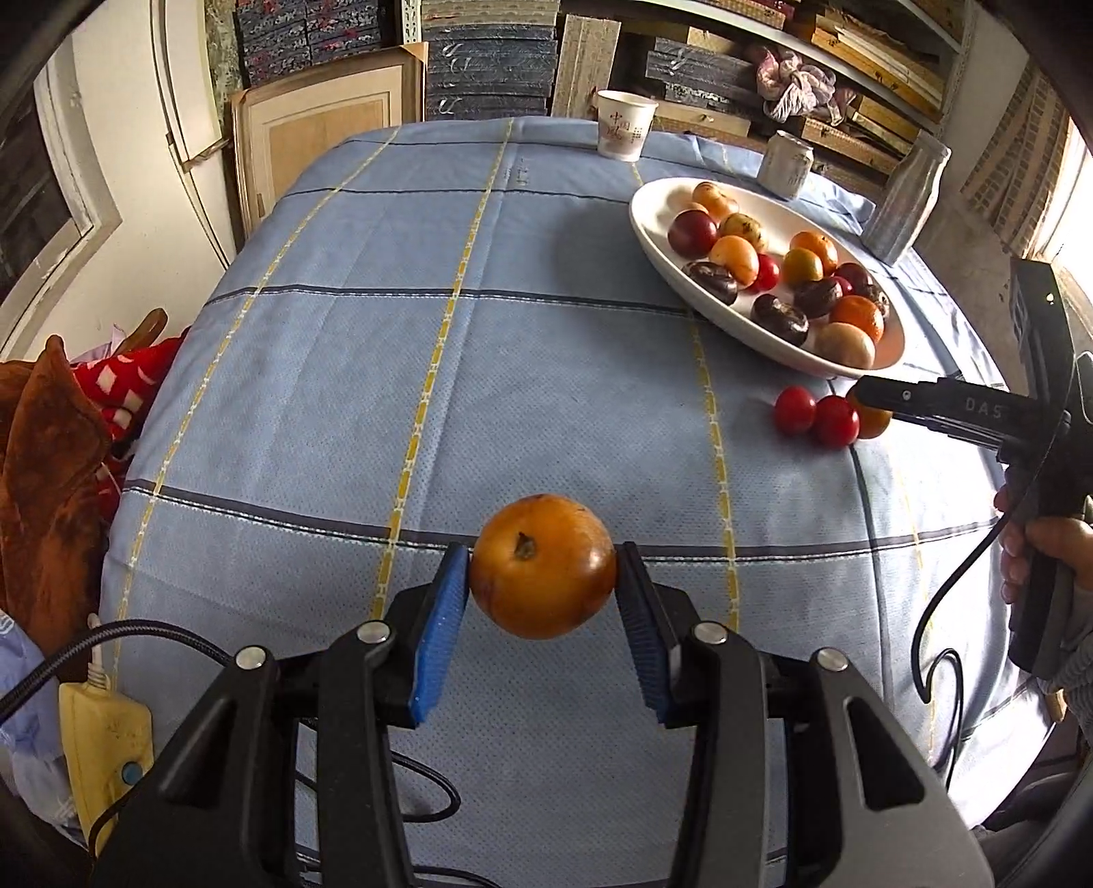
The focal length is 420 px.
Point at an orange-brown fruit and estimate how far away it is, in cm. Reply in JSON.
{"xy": [544, 556], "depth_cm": 11.1}
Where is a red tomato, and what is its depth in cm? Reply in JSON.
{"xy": [794, 408], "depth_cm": 20.4}
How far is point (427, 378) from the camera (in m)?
0.22
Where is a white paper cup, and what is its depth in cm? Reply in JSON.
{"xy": [624, 112], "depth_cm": 35.2}
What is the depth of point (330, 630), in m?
0.15
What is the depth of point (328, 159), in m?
0.38
